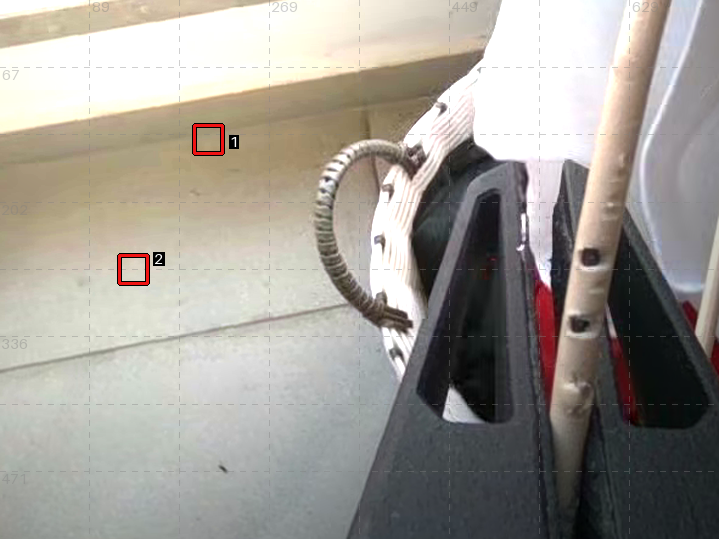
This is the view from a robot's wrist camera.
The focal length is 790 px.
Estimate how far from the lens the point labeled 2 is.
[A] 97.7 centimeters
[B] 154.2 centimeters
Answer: [A] 97.7 centimeters
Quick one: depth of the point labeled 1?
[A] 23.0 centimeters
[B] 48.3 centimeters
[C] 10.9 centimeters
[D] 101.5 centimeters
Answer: [D] 101.5 centimeters
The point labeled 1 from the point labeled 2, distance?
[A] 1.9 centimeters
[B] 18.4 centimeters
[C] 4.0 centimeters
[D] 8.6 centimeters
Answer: [B] 18.4 centimeters
